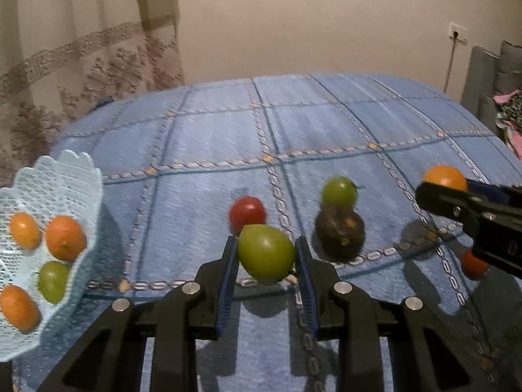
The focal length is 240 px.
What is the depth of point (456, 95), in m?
1.07
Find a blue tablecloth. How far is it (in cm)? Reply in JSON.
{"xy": [344, 133], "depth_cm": 27.8}
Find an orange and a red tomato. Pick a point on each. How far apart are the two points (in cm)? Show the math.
Orange: pixel (445, 177), depth ≈ 12.5 cm
Red tomato: pixel (247, 210), depth ≈ 17.0 cm
Difference across the image ≈ 13.6 cm
Depth difference = 17.0 - 12.5 = 4.5 cm
Total distance = √(difference across the image² + depth difference²) = √(13.6² + 4.5²) = 14.3 cm
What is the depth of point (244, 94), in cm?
37.7
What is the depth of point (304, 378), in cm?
10.1
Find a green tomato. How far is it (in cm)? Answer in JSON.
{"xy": [339, 191], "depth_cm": 17.9}
